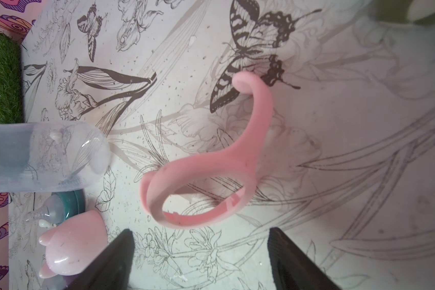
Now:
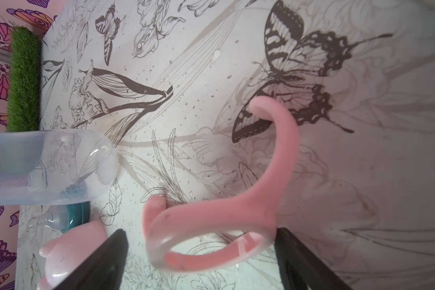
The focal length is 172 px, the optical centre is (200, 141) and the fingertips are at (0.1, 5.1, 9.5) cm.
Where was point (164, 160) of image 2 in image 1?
[153, 140]
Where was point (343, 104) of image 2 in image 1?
[292, 67]
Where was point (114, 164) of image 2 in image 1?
[106, 153]
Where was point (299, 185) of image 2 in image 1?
[265, 137]
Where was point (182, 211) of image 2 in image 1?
[176, 163]
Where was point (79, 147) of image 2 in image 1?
[69, 143]
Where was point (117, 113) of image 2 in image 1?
[105, 105]
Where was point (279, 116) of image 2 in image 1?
[256, 85]
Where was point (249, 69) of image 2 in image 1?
[220, 49]
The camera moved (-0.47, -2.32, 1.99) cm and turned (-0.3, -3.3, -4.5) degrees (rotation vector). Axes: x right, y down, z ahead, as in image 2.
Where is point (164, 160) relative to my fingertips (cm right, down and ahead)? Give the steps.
Same point in image 1: (153, 140)
Lens distortion: small
Without the rotation = (153, 140) rotated by (0.3, 3.3, 4.5) degrees = (164, 136)
Shift in y = 136 - 160 = -24 px
Pixels from centre = 136 - 141 = -5 px
Depth = (focal length * move down - pixels from centre * move ahead) / shift = (172 * (-2.32) - (-5) * 1.99) / (-24) = (-399.04 - (-9.95)) / (-24) = -389.09 / (-24) = 16.2 cm
Right of the camera = (x - centre x) * depth / focal length = (164 - 200) * 16.2 / 172 = -3.4 cm
Down from the camera = (y - centre y) * depth / focal length = (160 - 141) * 16.2 / 172 = 1.8 cm
Offset = (right, down, depth) - fingertips = (-3.4, 1.8, 16.2) - (0.1, 5.1, 9.5) = (-3.5, -3.3, 6.7) cm
Between the fingers? no
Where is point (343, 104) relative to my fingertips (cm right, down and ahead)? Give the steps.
Same point in image 1: (292, 67)
Lens distortion: small, but non-square pixels can throw off triangulation
Depth ≈ 9.1 cm
Right of the camera ≈ 7.6 cm
Down from the camera ≈ -1.8 cm
Offset = (right, down, depth) - fingertips = (7.6, -1.8, 9.1) - (0.1, 5.1, 9.5) = (7.5, -6.9, -0.4) cm
Between the fingers? no
